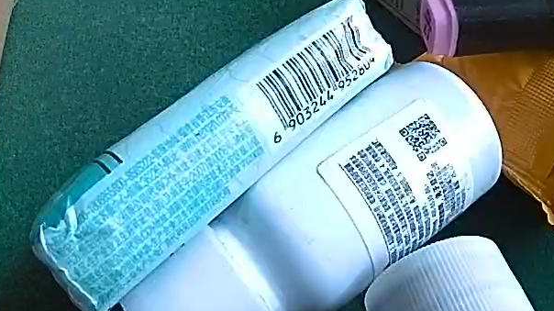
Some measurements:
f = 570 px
The tissue pack is the target; the vertical direction the bigger white bottle needs to travel in the image is up.
The side of the image the bigger white bottle must move toward to reach the tissue pack is the left.
